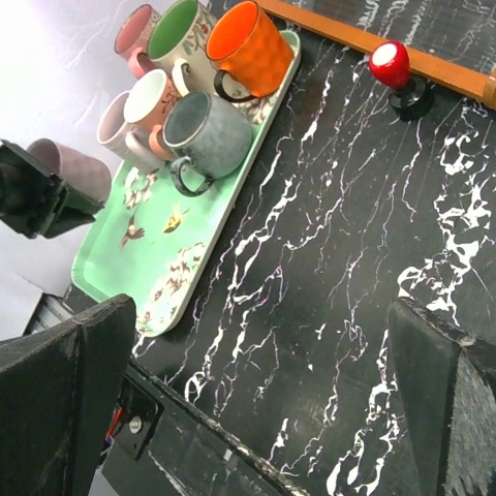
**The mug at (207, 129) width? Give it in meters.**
It measures about 0.110 m.

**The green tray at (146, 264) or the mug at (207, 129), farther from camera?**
The green tray is the farther one.

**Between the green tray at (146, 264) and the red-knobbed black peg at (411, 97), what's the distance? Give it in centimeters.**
Straight line: 41.2 cm.

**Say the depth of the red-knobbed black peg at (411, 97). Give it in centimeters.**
The red-knobbed black peg at (411, 97) sits about 43.5 cm away.

